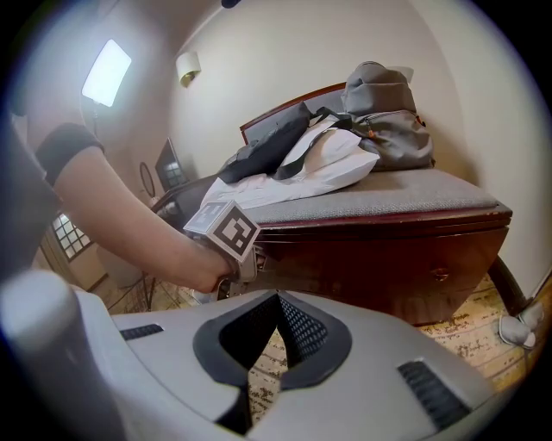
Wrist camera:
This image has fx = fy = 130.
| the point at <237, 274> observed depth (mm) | 181 |
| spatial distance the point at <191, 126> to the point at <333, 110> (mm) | 1234 |
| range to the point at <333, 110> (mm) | 483 |
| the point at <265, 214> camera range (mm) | 328 |
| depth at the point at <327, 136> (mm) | 276 |
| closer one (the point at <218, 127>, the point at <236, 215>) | point at <236, 215> |
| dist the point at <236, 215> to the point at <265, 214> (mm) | 150 |
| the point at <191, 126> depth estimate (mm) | 938 |
